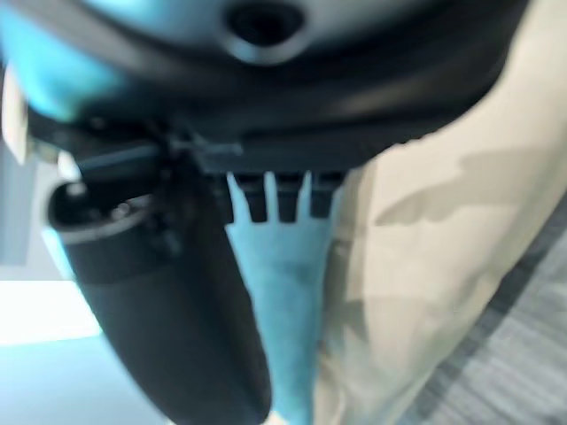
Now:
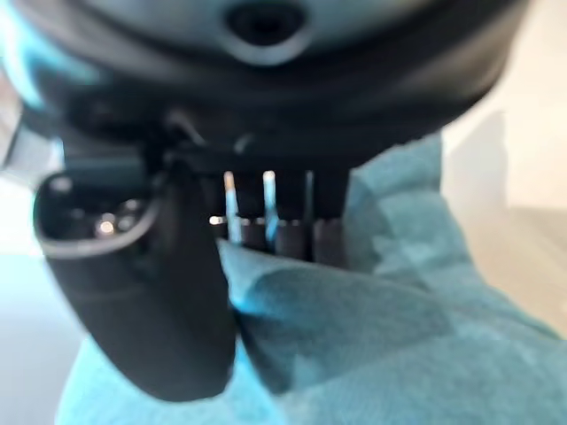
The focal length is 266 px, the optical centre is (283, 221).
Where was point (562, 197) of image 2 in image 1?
hidden
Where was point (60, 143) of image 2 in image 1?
moved
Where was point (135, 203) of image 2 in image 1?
moved
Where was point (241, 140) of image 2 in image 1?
on the gripper
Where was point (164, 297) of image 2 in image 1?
on the gripper
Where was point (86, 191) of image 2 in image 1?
on the gripper
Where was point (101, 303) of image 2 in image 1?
on the gripper
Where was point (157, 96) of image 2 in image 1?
on the gripper
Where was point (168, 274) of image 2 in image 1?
on the gripper
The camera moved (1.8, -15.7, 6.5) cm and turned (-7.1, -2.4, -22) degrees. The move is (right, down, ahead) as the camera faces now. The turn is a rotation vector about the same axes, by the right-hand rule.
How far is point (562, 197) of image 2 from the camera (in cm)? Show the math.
In image 1: hidden, so can't triangulate
Depth by eye ≈ 21.6 cm
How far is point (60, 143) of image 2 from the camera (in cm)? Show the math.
In image 1: it moved, so can't triangulate
Depth by eye ≈ 5.7 cm
